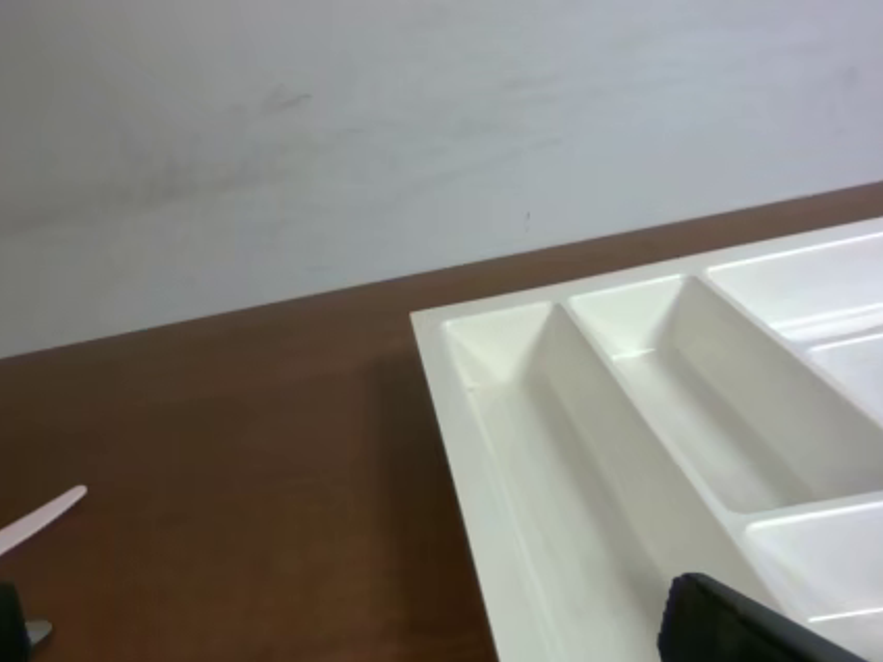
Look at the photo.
Is the white plastic five-compartment cutlery tray at [701, 418] still farther away than 12cm along the line the tool tip is pointing?
A) Yes B) No

A

On which side, left or right, of the fingers is the white plastic five-compartment cutlery tray at [701, 418]?
A) left B) right

B

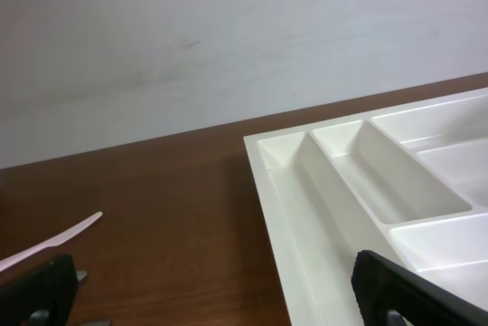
Is the white plastic five-compartment cutlery tray at [380, 179] still farther away than 55cm along the line the tool tip is pointing?
A) No B) Yes

A

On which side, left or right, of the fingers is the white plastic five-compartment cutlery tray at [380, 179]?
A) left B) right

B

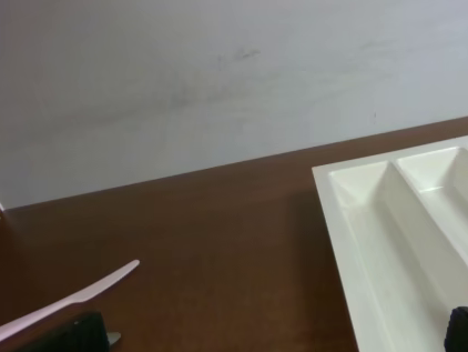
Is the white plastic five-compartment cutlery tray at [467, 225] still farther away than 40cm along the line the tool tip is pointing?
A) No B) Yes

A

On which side, left or right, of the fingers is the white plastic five-compartment cutlery tray at [467, 225]?
A) right B) left

A

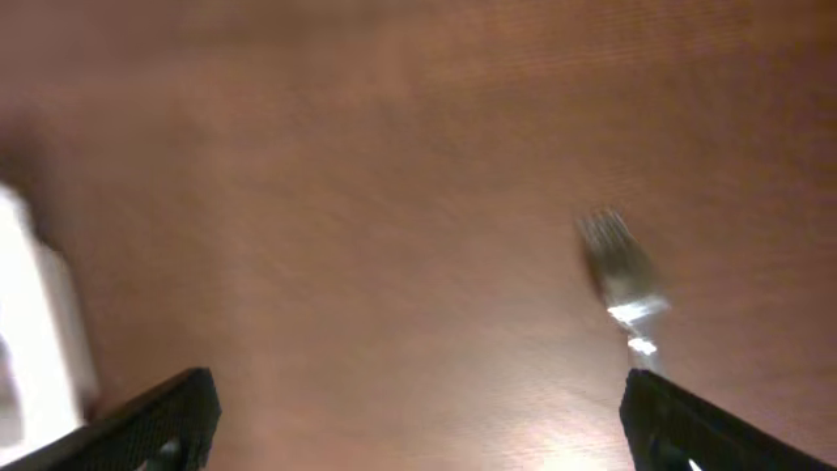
Is the fork at [623, 272] still farther away than 6cm along the line the tool tip is pointing?
A) Yes B) No

A

On which side, left or right, of the fingers is the fork at [623, 272]?
A) right B) left

A

